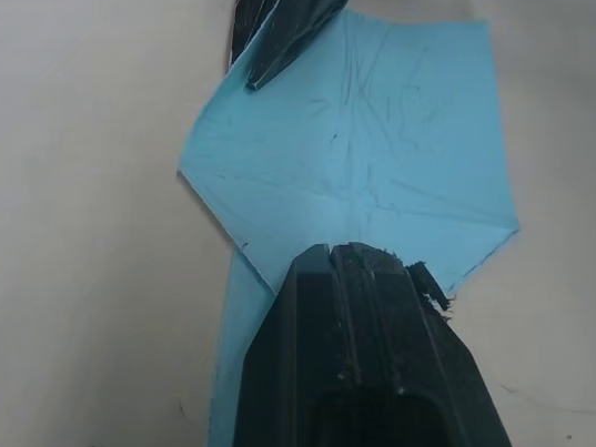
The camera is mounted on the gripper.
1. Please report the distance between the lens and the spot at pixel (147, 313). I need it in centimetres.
I'd estimate 9.8 centimetres.
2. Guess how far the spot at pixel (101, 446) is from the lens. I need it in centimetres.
Its depth is about 8.6 centimetres.
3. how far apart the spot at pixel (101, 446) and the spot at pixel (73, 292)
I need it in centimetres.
Around 3.4 centimetres, point to point.
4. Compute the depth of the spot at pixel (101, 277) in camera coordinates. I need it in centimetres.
Depth: 10.1 centimetres.
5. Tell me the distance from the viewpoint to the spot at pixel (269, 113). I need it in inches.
That's 4.8 inches.
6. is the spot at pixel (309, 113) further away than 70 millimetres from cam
Yep.
